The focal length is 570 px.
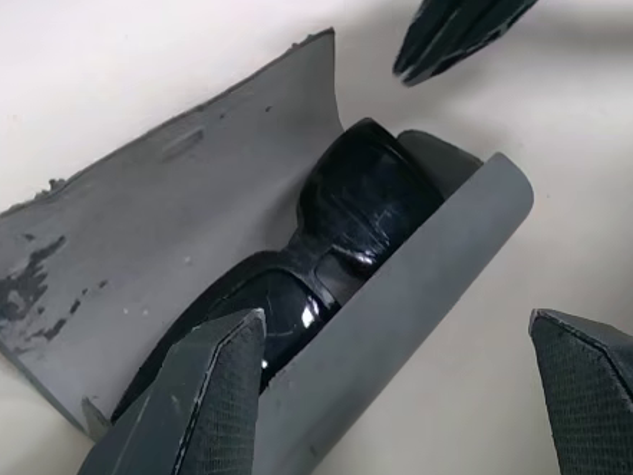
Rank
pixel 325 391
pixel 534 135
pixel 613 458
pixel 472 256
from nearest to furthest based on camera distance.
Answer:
pixel 613 458 → pixel 325 391 → pixel 472 256 → pixel 534 135

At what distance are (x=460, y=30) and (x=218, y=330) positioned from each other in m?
0.161

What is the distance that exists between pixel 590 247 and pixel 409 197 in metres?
0.071

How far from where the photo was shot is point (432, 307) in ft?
0.564

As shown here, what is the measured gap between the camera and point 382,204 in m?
0.192

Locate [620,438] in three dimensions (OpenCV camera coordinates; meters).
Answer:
(0.038, 0.025, 0.067)

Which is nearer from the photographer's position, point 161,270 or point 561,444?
point 561,444

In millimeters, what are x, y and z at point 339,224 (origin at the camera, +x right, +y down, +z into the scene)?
(8, -4, 187)

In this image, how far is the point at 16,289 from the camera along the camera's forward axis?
0.161m

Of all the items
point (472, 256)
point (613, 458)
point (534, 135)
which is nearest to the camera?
point (613, 458)

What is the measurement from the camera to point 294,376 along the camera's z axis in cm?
14.2

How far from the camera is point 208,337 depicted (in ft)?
0.275

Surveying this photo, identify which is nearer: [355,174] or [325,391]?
[325,391]

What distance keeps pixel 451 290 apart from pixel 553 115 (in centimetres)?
12.4

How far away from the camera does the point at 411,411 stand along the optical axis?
16.0 centimetres

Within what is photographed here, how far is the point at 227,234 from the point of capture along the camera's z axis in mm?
204

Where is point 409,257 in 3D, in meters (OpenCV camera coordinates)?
(0.028, 0.006, 0.168)

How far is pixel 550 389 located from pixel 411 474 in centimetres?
6.6

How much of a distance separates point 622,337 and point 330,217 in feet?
0.389

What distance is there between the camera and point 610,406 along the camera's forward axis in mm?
70

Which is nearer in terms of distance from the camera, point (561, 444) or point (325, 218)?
point (561, 444)

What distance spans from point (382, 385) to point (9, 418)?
107mm

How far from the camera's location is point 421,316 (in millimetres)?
168
